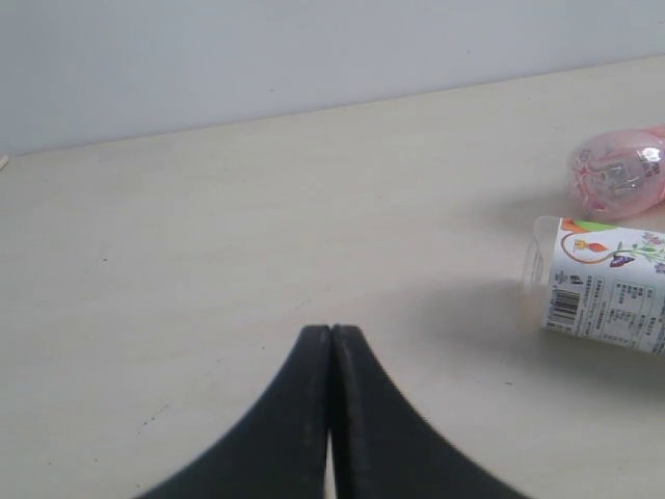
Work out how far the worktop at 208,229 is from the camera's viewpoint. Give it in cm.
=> About 47.8 cm
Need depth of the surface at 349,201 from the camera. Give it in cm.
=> About 48.6 cm
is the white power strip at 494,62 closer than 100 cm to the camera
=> I can't answer that: there isn't a white power strip in the photo.
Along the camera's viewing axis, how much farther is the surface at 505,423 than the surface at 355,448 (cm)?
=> About 21.5 cm
